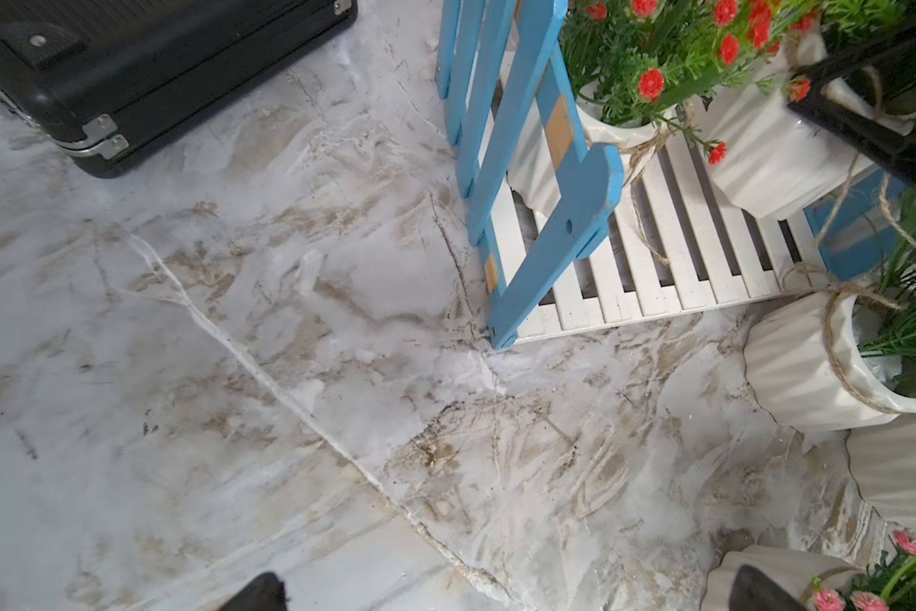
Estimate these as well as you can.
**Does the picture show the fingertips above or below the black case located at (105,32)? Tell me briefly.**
The fingertips appear below the black case located at (105,32) in the picture.

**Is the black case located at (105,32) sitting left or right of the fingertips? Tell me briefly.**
Confirmed: left.

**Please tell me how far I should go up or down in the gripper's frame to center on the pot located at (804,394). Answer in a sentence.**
The up/down move of the end effector in its own frame that lines it up with the pot located at (804,394) is 7.3 cm down.

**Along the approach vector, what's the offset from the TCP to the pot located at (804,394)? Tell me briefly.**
Still 18.3 cm.

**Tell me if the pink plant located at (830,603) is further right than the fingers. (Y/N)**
Y

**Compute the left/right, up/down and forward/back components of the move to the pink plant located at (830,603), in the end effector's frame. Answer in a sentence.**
It's 12.8 cm to the right, 7.7 cm down and 4.9 cm forward in the gripper's frame.

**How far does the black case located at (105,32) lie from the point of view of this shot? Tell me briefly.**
21.8 cm from the camera.

